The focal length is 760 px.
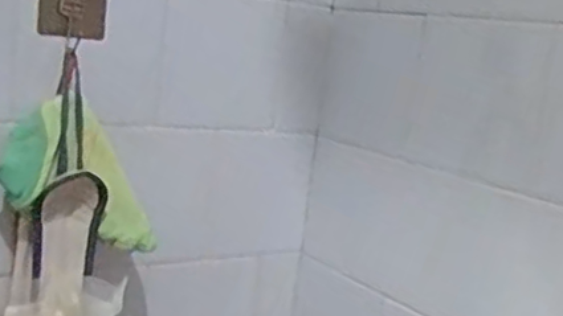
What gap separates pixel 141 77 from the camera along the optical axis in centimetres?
74.6

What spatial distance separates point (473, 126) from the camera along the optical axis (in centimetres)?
99.8

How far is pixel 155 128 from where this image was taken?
0.764 meters

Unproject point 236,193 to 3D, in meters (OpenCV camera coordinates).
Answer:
(-0.051, 0.040, 0.854)

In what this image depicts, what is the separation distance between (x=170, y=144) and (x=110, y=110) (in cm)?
8.4

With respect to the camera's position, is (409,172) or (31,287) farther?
(409,172)

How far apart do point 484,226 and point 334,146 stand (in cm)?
24.4

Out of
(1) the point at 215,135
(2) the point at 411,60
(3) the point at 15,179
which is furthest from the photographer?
(2) the point at 411,60

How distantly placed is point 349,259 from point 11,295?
427mm

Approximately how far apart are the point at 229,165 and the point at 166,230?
4.09 inches

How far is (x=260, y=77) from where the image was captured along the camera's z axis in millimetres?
857

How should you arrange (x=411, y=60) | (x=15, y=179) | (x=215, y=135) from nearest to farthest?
(x=15, y=179) → (x=215, y=135) → (x=411, y=60)

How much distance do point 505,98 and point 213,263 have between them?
0.429 m

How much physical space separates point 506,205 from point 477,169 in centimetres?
6.0

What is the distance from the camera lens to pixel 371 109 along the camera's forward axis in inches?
36.71

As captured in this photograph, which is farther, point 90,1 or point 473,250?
point 473,250

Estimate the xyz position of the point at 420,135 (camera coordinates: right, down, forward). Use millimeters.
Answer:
(176, -28, 968)

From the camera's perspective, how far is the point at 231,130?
83.9 centimetres

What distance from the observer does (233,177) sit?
85.0 cm

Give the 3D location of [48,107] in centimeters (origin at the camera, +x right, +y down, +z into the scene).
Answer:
(-20.8, -4.5, 67.2)

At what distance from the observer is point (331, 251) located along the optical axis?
3.105ft

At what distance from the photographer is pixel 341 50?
0.904 meters

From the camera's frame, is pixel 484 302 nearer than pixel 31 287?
No
